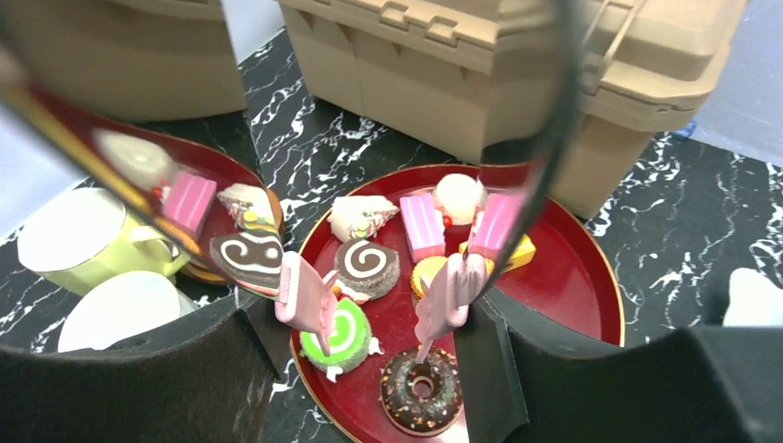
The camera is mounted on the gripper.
(1) Assuming grippers parked at each side edge of the image and the closer one picks things up, will the right gripper pick up the pale yellow mug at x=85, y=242?
Solution: no
(2) From the camera's view, which side of the pale yellow mug, left or right, is farther from the gripper?
Solution: left
